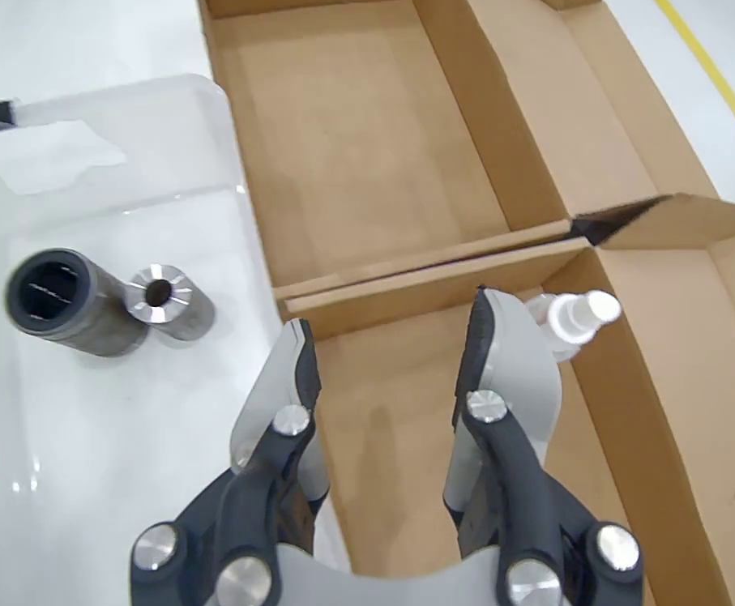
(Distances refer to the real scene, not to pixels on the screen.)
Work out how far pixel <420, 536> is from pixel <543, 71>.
Straight line: 39.8 cm.
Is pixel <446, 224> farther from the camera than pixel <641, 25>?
no
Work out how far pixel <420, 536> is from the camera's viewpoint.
25.3 cm or so.
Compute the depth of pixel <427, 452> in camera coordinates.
That's 27.1 cm.
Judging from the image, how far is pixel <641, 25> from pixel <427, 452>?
Approximately 192.6 cm.
